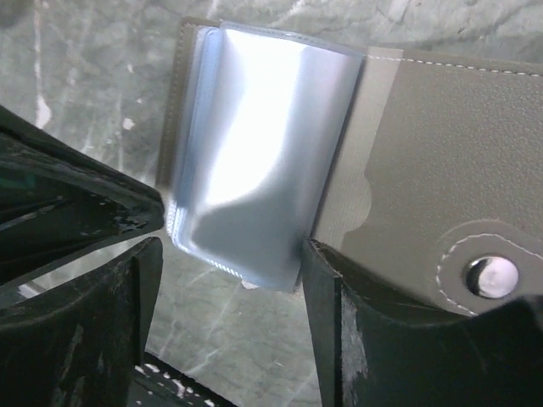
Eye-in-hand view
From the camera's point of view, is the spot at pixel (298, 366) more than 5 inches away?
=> Yes.
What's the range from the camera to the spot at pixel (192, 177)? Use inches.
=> Looks like 6.2 inches.
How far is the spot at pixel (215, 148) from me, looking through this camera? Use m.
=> About 0.147 meters from the camera.
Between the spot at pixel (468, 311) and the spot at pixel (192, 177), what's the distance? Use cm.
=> Somewhere around 11.7 centimeters.
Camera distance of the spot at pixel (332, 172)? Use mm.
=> Its depth is about 147 millimeters.
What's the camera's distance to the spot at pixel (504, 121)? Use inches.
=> Estimated at 4.7 inches.
